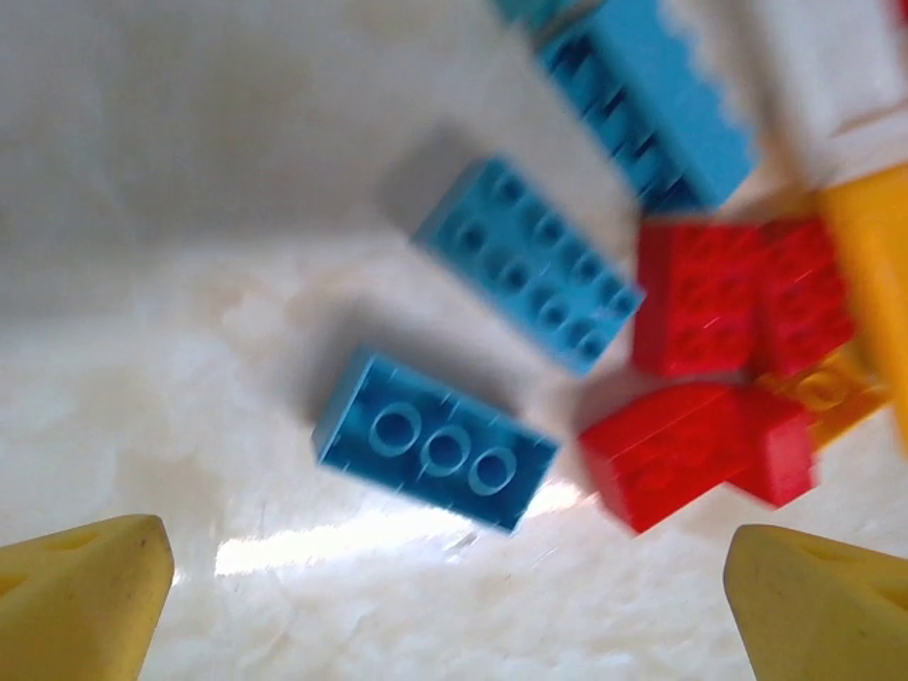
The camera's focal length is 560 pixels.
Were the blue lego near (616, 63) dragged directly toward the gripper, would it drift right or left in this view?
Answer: Left
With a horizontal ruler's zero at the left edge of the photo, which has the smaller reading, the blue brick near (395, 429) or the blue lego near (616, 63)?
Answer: The blue brick
